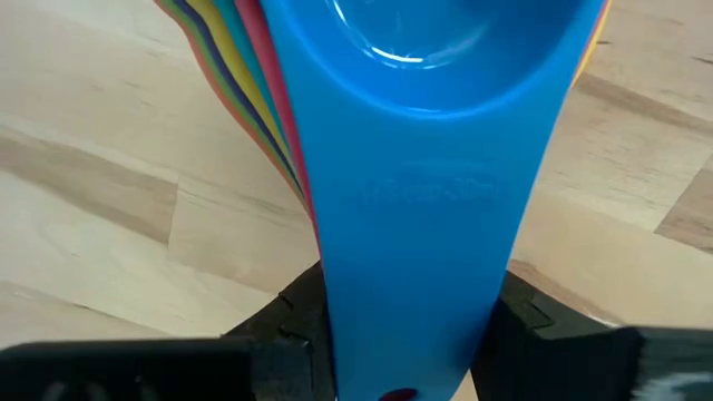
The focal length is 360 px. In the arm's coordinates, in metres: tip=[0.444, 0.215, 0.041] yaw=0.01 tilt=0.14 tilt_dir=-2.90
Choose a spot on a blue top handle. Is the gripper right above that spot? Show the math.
Blue top handle: pixel (412, 280)
Going straight down, the gripper lands at: (398, 262)
Gap right in the picture ≈ 0.004 m
Gap up in the picture ≈ 0.017 m, ignoring height (the point only appears below the landing spot because of the viewpoint)
Picture right, in the arm's axes = (cos(yaw), sin(yaw)) = (cos(0.01), sin(0.01)) = (1.000, 0.010)
Picture up, in the arm's axes = (-sin(yaw), cos(yaw)) = (-0.010, 1.000)
Move = gap right * picture right + gap up * picture up = 0.004 * (1.000, 0.010) + 0.017 * (-0.010, 1.000) = (0.004, 0.017) m
Goal = tip + move = (0.444, 0.215) + (0.004, 0.017) = (0.448, 0.232) m
Distance to move = sqrt(0.004^2 + 0.017^2) = 0.017 m
Lined up (within 0.02 m)? 0.017 < 0.02, so yes
